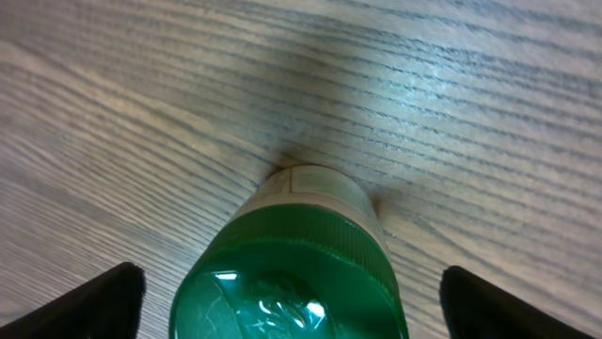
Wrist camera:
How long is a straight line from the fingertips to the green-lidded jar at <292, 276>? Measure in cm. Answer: 2.2
